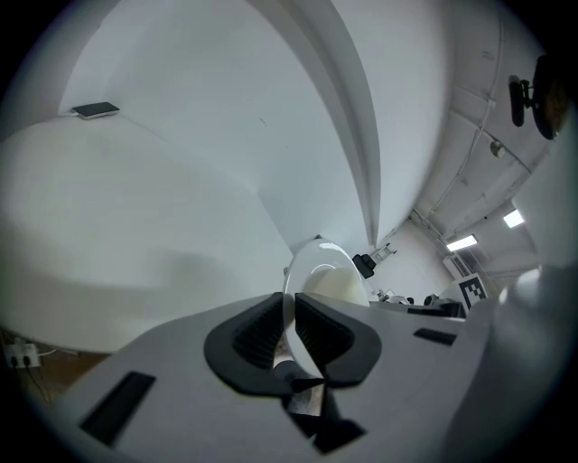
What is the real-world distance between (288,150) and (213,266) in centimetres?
61.0

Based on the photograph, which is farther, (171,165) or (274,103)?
(274,103)

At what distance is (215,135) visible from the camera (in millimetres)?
421

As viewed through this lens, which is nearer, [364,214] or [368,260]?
[364,214]

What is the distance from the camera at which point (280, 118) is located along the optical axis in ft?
1.585

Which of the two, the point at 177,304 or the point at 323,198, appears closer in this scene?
the point at 177,304

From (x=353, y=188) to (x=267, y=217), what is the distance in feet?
3.047

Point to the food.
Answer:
(336, 285)

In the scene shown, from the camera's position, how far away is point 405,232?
3862 millimetres

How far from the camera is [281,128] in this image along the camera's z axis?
521mm

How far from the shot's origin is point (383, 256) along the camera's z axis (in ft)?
13.278

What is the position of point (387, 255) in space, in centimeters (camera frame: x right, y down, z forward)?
(336.3, 96.8, 397.6)

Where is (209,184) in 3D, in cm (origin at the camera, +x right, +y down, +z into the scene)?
(-25.7, -13.9, 39.4)

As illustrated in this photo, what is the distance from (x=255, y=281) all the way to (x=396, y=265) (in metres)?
5.119

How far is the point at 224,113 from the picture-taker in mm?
379

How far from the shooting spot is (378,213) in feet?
5.260

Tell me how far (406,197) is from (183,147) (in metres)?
2.911

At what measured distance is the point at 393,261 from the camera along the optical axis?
3813 millimetres
